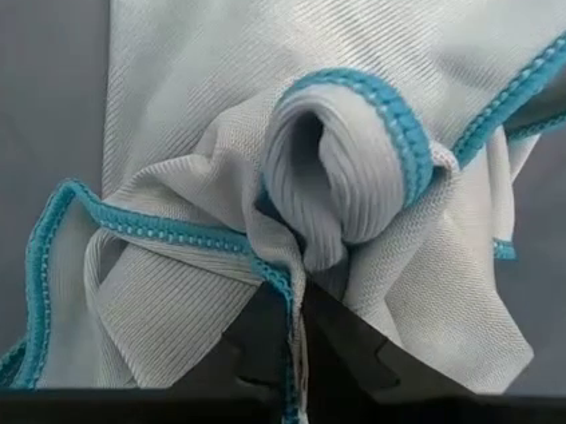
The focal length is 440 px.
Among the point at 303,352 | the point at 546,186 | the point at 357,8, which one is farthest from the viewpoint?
the point at 546,186

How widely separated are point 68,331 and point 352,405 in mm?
88

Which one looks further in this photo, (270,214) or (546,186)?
(546,186)

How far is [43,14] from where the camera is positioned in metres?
0.134

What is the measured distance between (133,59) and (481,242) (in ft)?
0.361

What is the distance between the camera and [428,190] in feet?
0.297

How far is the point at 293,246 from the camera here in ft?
0.308

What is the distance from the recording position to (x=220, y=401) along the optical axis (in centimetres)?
3.4

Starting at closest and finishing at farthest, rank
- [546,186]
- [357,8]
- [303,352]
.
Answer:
1. [303,352]
2. [357,8]
3. [546,186]

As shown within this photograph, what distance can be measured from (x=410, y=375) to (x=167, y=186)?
0.229 feet

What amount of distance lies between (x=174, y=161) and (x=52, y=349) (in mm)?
64

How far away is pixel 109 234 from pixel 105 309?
1.9cm

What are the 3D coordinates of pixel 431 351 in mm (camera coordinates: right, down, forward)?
(35, 33, 105)

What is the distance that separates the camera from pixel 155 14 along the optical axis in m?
0.126

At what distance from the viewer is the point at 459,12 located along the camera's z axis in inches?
4.38

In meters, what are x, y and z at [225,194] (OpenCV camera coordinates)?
(-0.013, -0.004, 0.099)

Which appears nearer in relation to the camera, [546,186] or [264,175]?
[264,175]

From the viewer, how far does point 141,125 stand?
0.125 meters

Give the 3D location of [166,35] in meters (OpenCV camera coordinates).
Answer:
(-0.034, -0.052, 0.125)

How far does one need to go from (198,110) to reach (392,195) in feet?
0.189

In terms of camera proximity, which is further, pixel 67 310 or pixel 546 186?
pixel 546 186

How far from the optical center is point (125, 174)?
12.6 cm

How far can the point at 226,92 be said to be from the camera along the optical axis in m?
0.111
